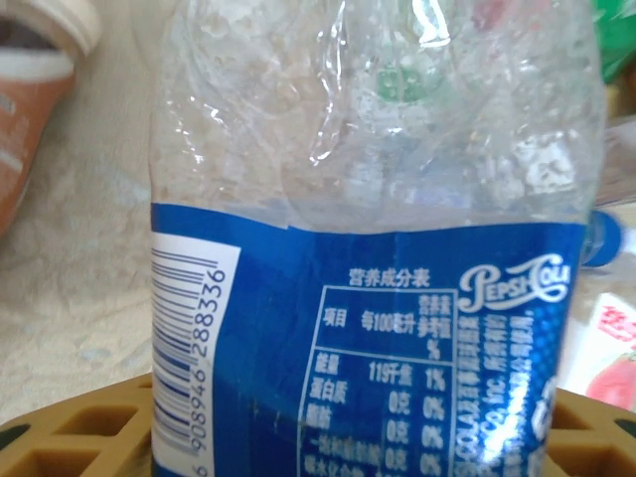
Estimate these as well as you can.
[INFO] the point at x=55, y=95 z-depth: 16 cm
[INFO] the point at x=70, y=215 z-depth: 18 cm
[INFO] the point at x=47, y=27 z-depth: 15 cm
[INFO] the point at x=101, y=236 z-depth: 18 cm
